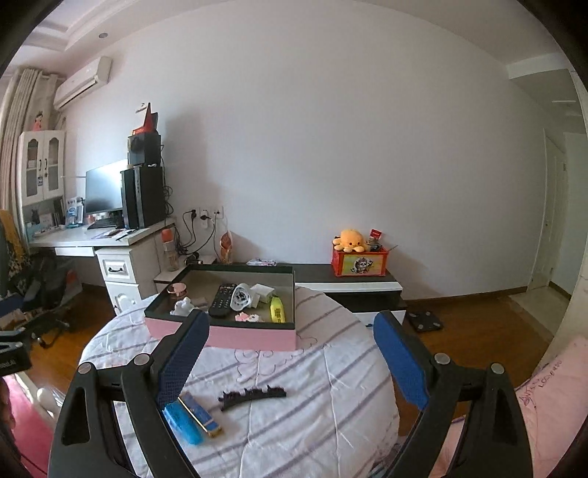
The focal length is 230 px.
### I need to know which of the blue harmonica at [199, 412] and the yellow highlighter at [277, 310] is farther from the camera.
That would be the yellow highlighter.

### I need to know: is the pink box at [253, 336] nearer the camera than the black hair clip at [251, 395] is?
No.

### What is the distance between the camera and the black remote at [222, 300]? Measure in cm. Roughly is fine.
The depth is 46 cm.

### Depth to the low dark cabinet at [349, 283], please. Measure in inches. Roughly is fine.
49 in or so.

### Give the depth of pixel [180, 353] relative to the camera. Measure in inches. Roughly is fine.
About 3 in from the camera.

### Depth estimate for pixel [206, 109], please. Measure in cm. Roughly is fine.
It's roughly 122 cm from the lens.

